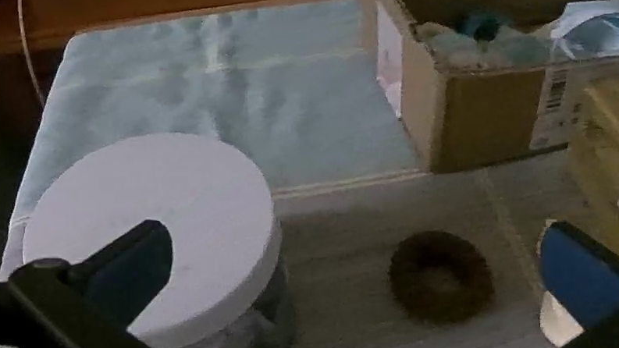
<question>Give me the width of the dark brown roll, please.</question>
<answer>1.7 inches</answer>
